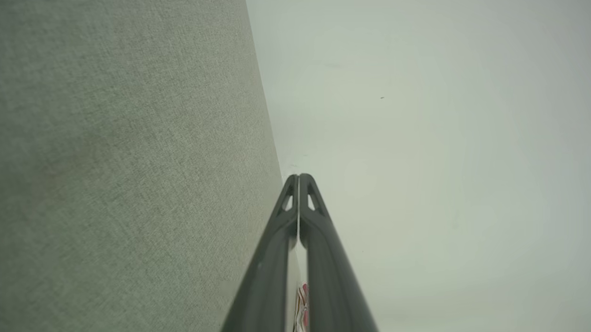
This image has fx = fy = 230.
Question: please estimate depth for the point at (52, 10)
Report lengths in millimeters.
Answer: 110 mm

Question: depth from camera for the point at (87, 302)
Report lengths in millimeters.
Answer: 118 mm

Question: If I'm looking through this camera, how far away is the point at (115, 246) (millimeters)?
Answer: 137 mm

